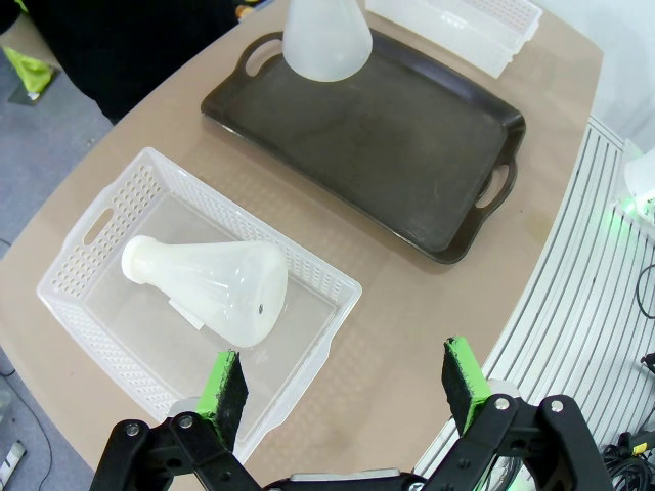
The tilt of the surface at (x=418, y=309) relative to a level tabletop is 0°.
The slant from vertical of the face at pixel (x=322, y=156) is 90°.
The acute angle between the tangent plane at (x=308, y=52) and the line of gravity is 8°.
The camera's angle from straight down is 19°.
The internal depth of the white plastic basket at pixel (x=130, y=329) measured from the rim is 0.074 metres.
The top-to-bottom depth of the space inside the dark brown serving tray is 0.023 metres.
